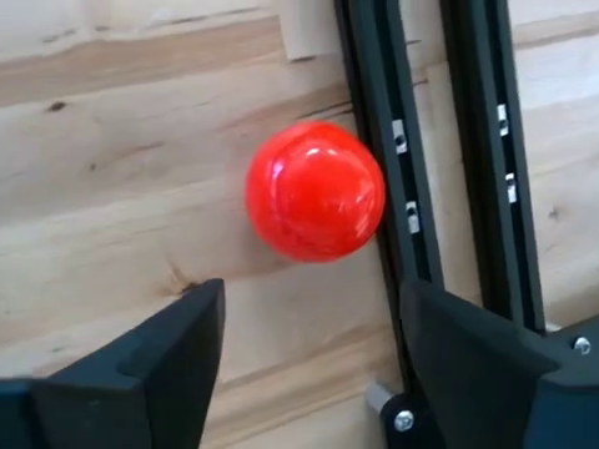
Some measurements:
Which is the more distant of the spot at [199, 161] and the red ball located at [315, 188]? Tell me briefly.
The spot at [199, 161] is the farther one.
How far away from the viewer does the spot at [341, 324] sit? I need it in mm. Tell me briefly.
Close to 202 millimetres.
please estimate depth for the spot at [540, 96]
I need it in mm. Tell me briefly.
Its depth is about 226 millimetres.
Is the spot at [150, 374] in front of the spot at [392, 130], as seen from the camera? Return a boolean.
true
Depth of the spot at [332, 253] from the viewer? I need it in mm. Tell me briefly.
Its depth is about 158 millimetres.
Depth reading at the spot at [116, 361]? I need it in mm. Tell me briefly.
Close to 62 millimetres.
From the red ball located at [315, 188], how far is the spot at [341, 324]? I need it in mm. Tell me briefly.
Approximately 84 millimetres.
